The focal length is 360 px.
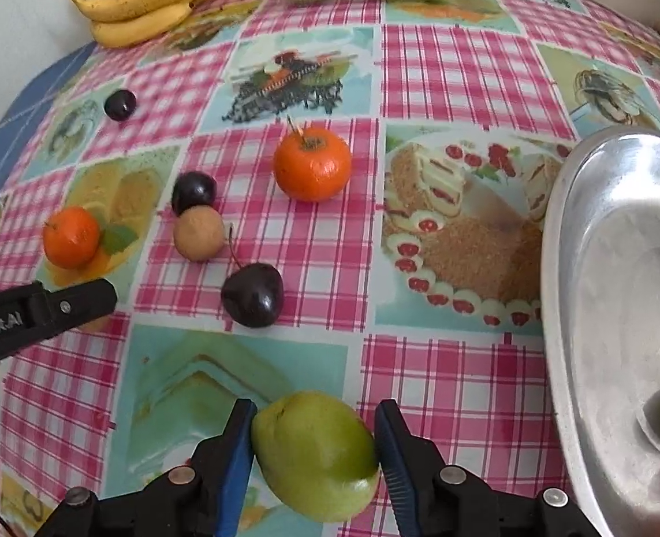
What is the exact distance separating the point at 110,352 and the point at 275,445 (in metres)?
0.125

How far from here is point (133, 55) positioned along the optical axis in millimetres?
314

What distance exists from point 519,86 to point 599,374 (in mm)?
185

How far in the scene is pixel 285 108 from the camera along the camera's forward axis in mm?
211

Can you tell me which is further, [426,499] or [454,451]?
[454,451]

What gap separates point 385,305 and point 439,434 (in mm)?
58

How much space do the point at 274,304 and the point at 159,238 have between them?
0.093 metres

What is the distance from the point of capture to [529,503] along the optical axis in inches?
2.43

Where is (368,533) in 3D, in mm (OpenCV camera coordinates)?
(17, 101, 109)

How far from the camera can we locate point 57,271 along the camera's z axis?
19.6cm

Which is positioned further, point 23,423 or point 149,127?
point 149,127

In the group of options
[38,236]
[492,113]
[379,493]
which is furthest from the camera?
[38,236]

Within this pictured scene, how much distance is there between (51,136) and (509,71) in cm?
43.8

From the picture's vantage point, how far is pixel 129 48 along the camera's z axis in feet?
1.107

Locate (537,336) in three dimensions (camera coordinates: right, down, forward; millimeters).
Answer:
(89, 26, 131)

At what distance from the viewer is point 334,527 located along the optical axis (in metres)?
0.112

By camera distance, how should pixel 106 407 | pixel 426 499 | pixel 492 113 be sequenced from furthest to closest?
pixel 492 113 > pixel 106 407 > pixel 426 499

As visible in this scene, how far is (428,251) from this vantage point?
0.510 feet

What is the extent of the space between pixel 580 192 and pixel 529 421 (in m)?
0.104

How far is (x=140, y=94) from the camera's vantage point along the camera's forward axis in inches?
10.37

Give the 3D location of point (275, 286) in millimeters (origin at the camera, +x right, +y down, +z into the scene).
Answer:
(-22, 7, 144)

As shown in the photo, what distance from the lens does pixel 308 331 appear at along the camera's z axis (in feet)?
0.488
